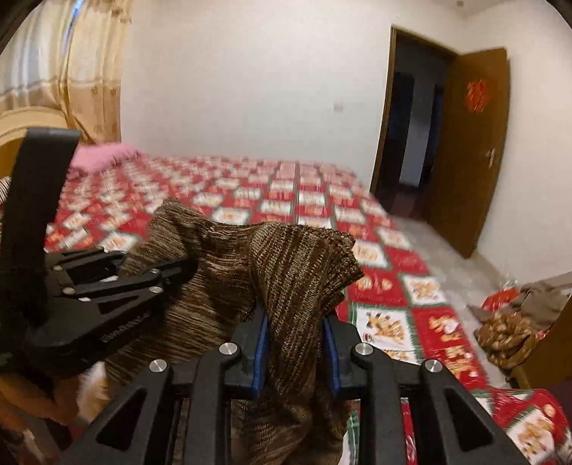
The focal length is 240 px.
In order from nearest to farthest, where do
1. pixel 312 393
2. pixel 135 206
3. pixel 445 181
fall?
pixel 312 393 < pixel 135 206 < pixel 445 181

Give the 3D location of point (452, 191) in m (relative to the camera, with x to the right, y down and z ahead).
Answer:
(1.661, -0.431, 1.885)

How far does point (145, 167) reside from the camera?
1.066m

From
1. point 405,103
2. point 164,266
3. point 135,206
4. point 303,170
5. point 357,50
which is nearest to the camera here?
point 164,266

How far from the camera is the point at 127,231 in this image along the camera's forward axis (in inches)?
17.05

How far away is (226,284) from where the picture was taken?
0.131m

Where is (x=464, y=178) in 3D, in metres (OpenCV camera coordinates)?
(1.675, -0.529, 1.699)

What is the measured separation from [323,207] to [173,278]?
1.793 feet

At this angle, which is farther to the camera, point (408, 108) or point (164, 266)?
point (408, 108)

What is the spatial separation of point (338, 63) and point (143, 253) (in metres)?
2.295

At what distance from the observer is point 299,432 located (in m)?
0.089

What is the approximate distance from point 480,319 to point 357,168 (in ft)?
5.613

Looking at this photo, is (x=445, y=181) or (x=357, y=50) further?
(x=445, y=181)

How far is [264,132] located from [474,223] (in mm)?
2074

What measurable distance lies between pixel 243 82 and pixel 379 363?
7.389ft

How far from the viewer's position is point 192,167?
3.408ft

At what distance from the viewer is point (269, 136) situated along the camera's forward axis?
6.652 ft

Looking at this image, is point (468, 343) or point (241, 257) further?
point (468, 343)

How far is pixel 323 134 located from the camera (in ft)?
6.653

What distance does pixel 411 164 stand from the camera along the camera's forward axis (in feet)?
11.665

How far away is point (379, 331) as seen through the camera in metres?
0.263

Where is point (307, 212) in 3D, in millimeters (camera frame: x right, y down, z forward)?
(54, -51, 598)

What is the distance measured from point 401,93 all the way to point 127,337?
418.4 cm
